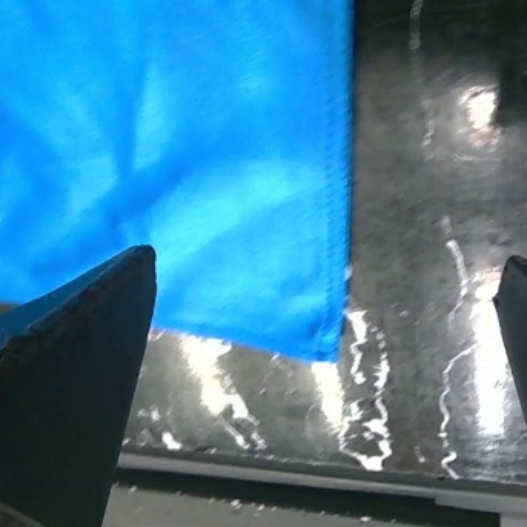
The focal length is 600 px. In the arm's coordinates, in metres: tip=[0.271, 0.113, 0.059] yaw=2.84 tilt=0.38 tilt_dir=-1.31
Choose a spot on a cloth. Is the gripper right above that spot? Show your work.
Cloth: pixel (91, 13)
Going straight down, the gripper lands at: (356, 164)
Error right in the picture ≈ -0.081 m
Error up in the picture ≈ 0.046 m
Picture right, in the arm's axes = (cos(yaw), sin(yaw)) = (cos(2.84), sin(2.84)) = (-0.955, 0.297)
Picture up, in the arm's axes = (-sin(yaw), cos(yaw)) = (-0.297, -0.955)
Move = error right × picture right + error up × picture up = -0.081 × (-0.955, 0.297) + 0.046 × (-0.297, -0.955) = (0.064, -0.068) m
New position = tip + move = (0.271, 0.113) + (0.064, -0.068) = (0.335, 0.045) m
Distance to move = √(0.064² + (-0.068)²) = 0.093 m
Lined up (within 0.02 m)? 0.093 ≥ 0.02, so no
